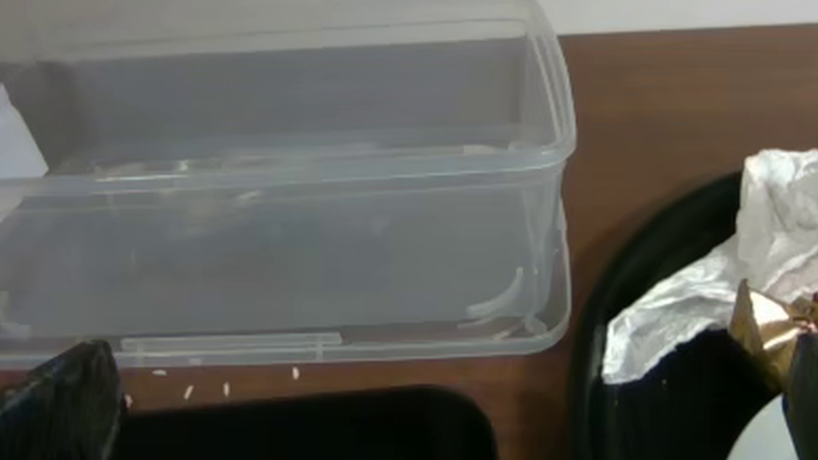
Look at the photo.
Operator: Need the left-right offset of the black tray seen at (x=656, y=427) wrt the fingertips. Answer in a sentence.
Robot: That's 7.8 cm to the right.
Operator: Measure how far the black tray seen at (x=656, y=427) sits above or below the gripper's centerline in the wrist view. Answer in a sentence.
Robot: You need 14.9 cm down.
Operator: How much distance separates the camera from the black tray seen at (x=656, y=427)? Answer in a sentence.
Robot: I'd say 26.7 cm.
